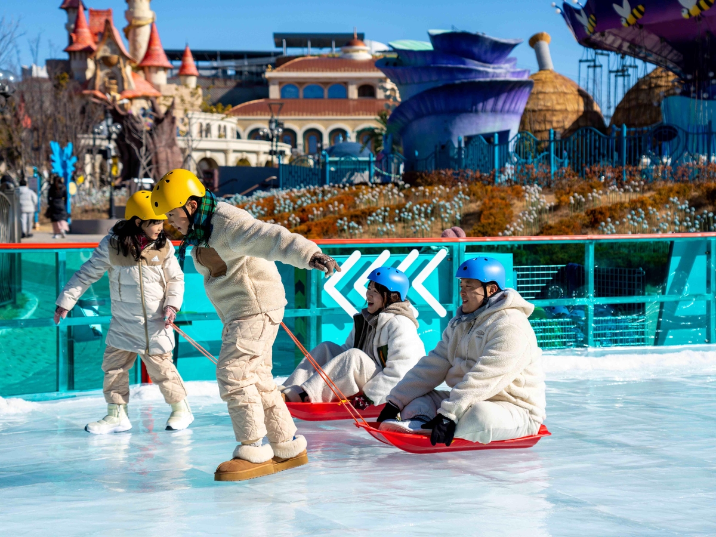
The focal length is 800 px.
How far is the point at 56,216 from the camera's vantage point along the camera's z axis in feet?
67.3

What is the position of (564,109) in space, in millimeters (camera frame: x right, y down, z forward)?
(8779, -6752, 33875)

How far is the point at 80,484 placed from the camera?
3826 mm

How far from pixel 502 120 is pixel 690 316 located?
19314mm

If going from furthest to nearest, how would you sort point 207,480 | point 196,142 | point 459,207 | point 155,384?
point 196,142 > point 459,207 > point 155,384 > point 207,480

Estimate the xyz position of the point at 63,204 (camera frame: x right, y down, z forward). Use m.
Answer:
(-7.80, -1.70, 21.12)

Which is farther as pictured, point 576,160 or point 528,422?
point 576,160

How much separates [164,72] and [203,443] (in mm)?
67143

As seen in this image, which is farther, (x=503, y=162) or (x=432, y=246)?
(x=503, y=162)

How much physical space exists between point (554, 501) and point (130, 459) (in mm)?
2232

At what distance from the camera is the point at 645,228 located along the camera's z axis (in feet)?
51.2

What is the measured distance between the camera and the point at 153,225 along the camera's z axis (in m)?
4.83

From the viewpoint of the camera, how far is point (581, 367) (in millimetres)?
6961

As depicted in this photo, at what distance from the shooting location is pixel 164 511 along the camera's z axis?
335 centimetres

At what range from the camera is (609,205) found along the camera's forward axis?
16.7 m

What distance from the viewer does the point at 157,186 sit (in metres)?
3.70

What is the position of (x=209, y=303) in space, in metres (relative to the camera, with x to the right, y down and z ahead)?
(-1.19, 0.28, 6.35)

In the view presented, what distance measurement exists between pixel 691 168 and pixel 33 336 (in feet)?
52.9

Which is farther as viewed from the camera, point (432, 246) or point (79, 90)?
point (79, 90)

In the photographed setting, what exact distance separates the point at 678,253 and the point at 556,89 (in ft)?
92.9

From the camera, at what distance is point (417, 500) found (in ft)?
11.5

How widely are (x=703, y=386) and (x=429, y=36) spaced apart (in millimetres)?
21929

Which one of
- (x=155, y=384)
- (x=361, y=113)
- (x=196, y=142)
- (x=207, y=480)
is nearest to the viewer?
(x=207, y=480)
